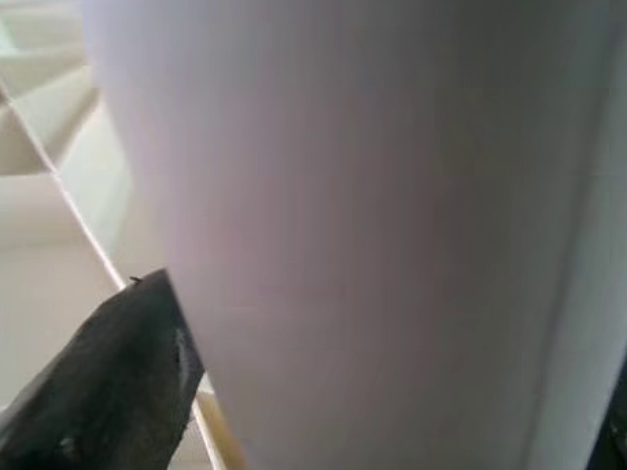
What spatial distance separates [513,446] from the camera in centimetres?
6.0

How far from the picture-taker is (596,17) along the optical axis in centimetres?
4.7

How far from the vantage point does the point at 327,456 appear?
0.062 m

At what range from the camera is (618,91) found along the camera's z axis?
52 mm

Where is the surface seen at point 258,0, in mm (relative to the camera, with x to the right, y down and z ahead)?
(-5, -21, 50)

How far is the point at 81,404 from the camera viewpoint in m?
0.062

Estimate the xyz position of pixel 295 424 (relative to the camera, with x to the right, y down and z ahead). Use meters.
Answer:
(-0.002, 0.022, 0.063)

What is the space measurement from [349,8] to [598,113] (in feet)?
0.086

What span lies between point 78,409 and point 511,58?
56 millimetres

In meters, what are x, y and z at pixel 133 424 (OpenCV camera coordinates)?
(-0.021, 0.022, 0.065)

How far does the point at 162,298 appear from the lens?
0.244 ft

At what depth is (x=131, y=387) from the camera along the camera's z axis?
0.066 meters

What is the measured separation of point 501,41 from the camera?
0.152ft

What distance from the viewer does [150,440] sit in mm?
68

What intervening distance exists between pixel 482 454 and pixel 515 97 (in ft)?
0.122
